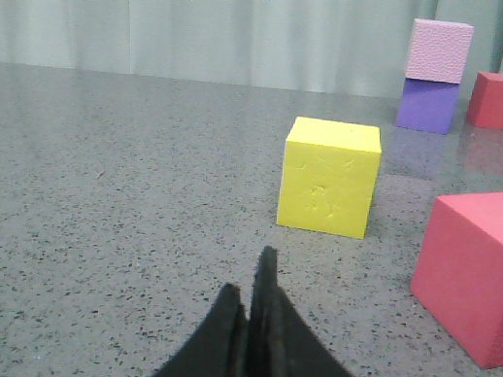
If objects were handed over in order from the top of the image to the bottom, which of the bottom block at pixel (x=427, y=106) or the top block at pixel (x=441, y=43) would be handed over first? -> the top block
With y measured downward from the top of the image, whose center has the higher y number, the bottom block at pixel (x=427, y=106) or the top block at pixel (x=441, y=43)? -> the bottom block
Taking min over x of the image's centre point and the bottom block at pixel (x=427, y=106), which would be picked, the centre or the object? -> the centre
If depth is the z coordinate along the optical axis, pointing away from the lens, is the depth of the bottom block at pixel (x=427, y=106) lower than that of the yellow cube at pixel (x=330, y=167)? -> no
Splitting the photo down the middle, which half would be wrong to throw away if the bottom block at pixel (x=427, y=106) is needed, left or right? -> right
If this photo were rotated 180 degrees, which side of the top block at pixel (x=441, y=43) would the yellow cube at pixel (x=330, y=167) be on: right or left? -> right
